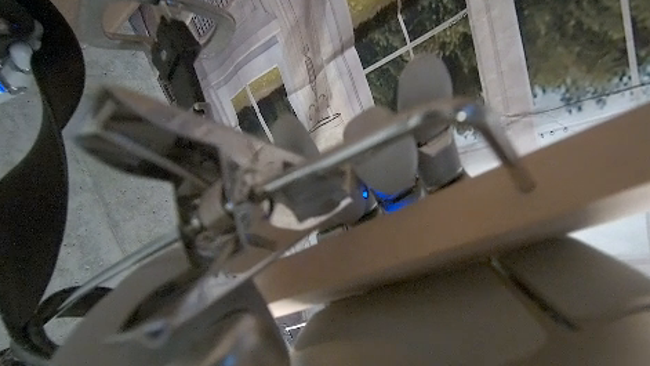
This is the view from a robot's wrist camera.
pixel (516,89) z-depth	0.291 m
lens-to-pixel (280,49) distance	0.555 m
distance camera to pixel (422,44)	0.358 m
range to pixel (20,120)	0.689 m
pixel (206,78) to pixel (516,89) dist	0.610 m
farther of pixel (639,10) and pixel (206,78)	pixel (206,78)
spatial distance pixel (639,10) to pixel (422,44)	0.189 m
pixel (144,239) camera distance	0.815 m
